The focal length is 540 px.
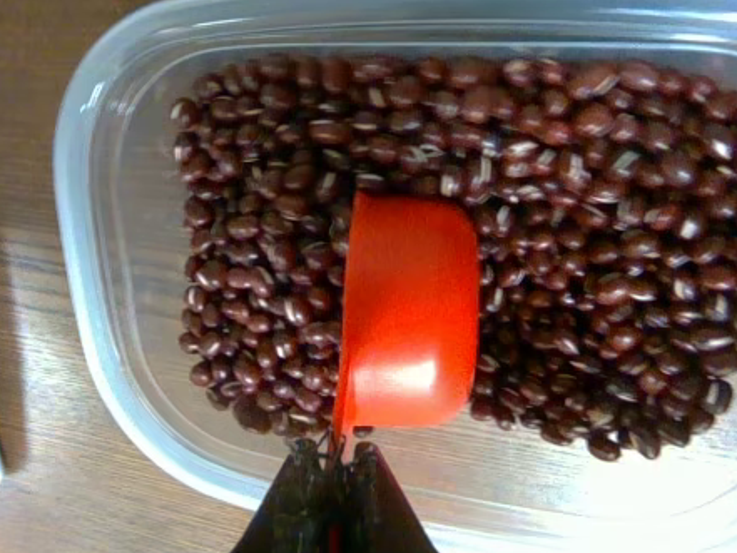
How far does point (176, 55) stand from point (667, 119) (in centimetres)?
14.4

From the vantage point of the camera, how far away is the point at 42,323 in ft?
0.759

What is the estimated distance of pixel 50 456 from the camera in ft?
0.851

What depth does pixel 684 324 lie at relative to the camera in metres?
0.120

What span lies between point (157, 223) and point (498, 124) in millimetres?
134

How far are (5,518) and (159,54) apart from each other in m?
0.266

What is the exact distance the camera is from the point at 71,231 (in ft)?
0.665

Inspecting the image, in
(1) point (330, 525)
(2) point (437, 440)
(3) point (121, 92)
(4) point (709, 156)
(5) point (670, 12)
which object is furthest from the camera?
(2) point (437, 440)

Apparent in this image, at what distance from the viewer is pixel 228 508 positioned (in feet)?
0.792

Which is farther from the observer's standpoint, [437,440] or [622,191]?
[437,440]

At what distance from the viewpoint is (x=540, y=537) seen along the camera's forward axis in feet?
0.676

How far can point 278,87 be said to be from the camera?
13.0 centimetres

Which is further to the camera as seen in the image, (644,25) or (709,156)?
(644,25)

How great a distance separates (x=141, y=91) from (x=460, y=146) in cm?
12.1

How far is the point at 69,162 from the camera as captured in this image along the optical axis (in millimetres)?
193

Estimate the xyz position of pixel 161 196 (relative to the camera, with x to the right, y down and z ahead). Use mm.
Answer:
(-76, -29, 195)

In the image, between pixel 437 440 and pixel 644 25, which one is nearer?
pixel 644 25

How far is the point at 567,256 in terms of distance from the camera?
0.121 m

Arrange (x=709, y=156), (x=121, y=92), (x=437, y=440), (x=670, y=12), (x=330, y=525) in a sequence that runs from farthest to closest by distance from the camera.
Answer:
1. (x=437, y=440)
2. (x=121, y=92)
3. (x=670, y=12)
4. (x=709, y=156)
5. (x=330, y=525)

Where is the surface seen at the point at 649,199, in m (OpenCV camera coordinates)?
(0.058, -0.016, 0.114)

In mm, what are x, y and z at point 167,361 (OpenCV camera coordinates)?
(-82, 35, 219)

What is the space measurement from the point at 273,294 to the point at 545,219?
2.73 inches

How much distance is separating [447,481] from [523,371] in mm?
94
